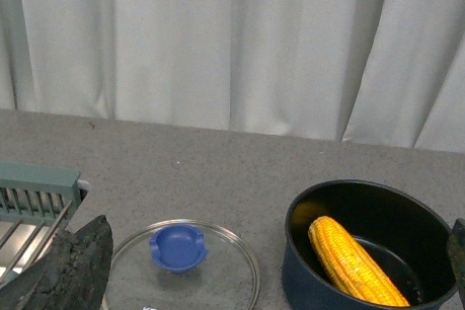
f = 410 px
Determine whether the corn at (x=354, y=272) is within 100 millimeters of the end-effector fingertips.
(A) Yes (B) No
(B)
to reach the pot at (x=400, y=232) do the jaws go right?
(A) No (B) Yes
(B)
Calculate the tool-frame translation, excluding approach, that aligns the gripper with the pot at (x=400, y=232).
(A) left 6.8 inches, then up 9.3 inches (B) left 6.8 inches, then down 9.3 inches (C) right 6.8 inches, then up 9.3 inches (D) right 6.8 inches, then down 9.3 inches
(D)
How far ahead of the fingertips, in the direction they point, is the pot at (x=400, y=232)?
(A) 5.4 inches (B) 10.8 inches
(B)
